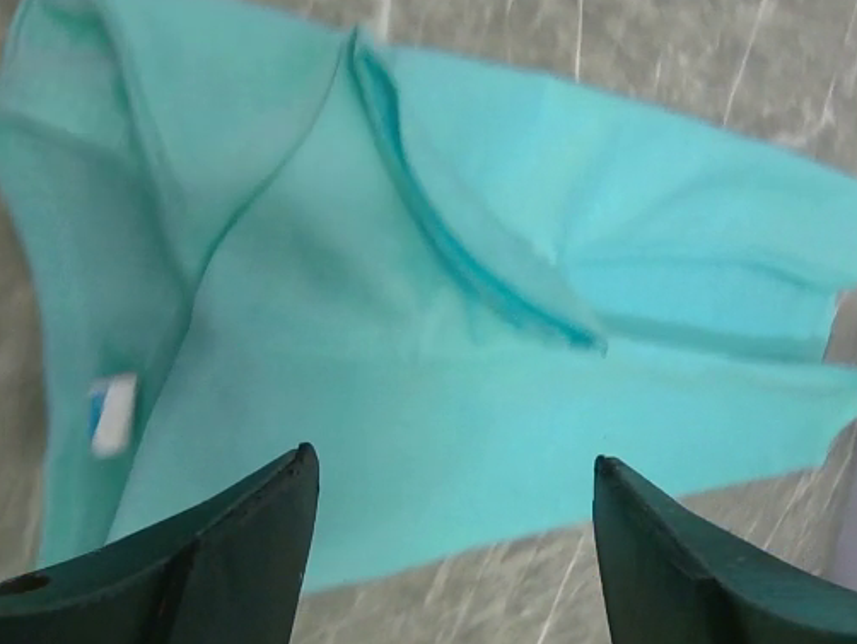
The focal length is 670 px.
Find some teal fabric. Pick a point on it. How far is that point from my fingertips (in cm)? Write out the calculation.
Where the fingertips would meet: pixel (454, 468), depth ≈ 14.9 cm
Teal fabric: pixel (461, 274), depth ≈ 28.4 cm
Forward = object depth − fingertip depth = 28.4 − 14.9 = 13.5 cm
Right of the fingertips ≈ -0.2 cm
Down from the fingertips ≈ -6.6 cm
Total distance = √(forward² + right² + down²) = √(13.5² + (-0.2)² + (-6.6)²) = 15.0 cm
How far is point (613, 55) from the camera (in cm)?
33.8
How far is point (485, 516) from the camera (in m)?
0.351
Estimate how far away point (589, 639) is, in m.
0.458
